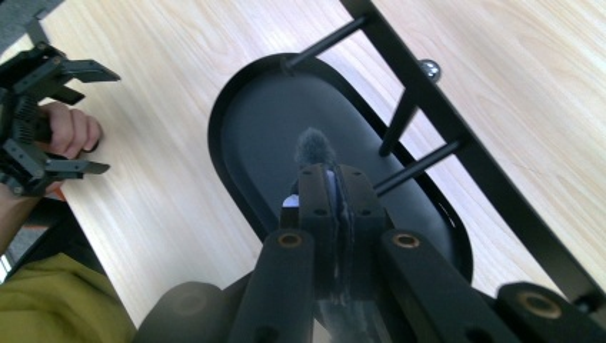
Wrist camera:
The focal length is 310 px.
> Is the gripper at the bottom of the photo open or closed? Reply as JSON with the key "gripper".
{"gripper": "closed"}
> Camera-to-tray @ (x=245, y=143) range (cm)? A rough figure will do. Just the number.
33
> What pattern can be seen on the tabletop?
Light wood grain
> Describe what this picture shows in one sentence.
A black gripper with a fuzzy grey item at its tips reaches over a black rounded tray and a black barred frame on a light wooden table, while a person's hand holds another black gripper at the left.
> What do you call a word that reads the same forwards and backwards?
A palindrome
> Please tell me the depth of the surface at (x=75, y=255) as seen from the camera. (Unit: cm) A rough figure will do. Just the number.
44
> The surface at (x=550, y=32) is how far from the camera (cm)? A rough figure will do. Just the number.
29
> What's the z-distance of the bar @ (x=445, y=107) from the camera (cm)? A rough figure will do. Just the number.
11
